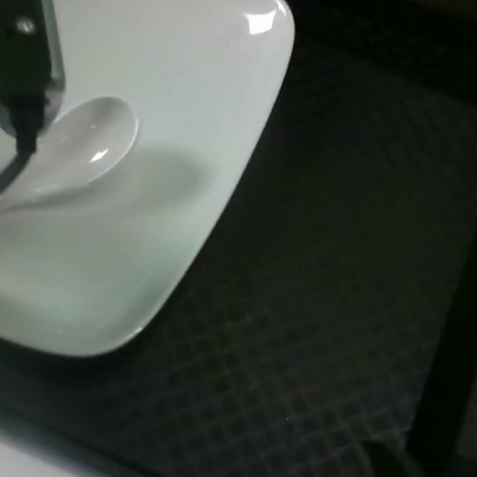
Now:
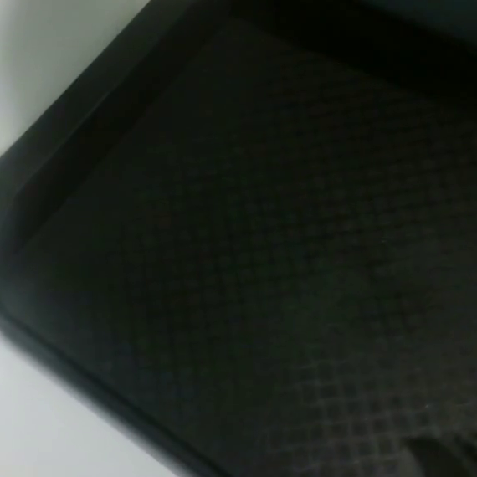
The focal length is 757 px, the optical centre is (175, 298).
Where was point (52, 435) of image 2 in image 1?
out of view
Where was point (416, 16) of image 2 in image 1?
out of view
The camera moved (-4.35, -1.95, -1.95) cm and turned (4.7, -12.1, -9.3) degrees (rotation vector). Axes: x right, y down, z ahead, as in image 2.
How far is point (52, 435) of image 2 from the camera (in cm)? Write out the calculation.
In image 1: out of view, so can't triangulate
Depth ≈ 40.5 cm
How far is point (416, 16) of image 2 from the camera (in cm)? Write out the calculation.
In image 1: out of view, so can't triangulate
Depth ≈ 47.5 cm
